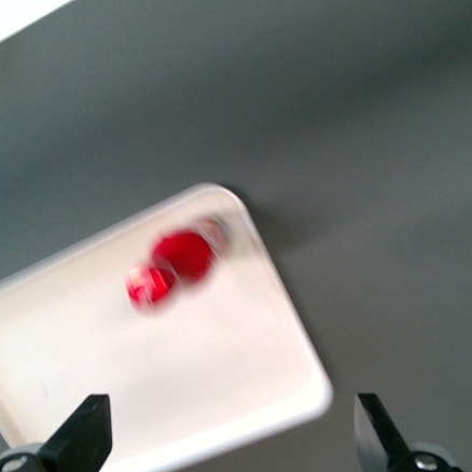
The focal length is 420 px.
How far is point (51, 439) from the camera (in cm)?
11.2
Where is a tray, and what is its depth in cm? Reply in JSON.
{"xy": [142, 356], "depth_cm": 46.9}
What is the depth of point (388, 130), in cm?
40.3
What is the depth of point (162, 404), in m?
0.480
